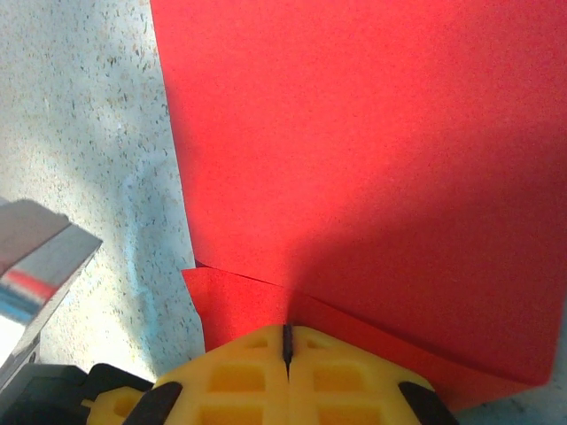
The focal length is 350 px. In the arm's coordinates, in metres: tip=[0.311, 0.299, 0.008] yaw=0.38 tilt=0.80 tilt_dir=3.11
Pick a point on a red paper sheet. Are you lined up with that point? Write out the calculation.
Red paper sheet: pixel (370, 148)
Spot straight below the gripper: (296, 341)
Offset right in the image ~ 0.021 m
Offset up in the image ~ 0.051 m
Image right, in the arm's axes = (cos(yaw), sin(yaw)) = (cos(0.38), sin(0.38)) = (0.929, 0.371)
Image up, in the arm's axes = (-sin(yaw), cos(yaw)) = (-0.371, 0.929)
Move = offset right * image right + offset up * image up = 0.021 * (0.929, 0.371) + 0.051 * (-0.371, 0.929) = (0.001, 0.055) m
Goal = tip + move = (0.311, 0.299) + (0.001, 0.055) = (0.312, 0.354) m
Distance to move = sqrt(0.001**2 + 0.055**2) = 0.055 m
Lined up (within 0.02 m)? 0.055 >= 0.02, so no
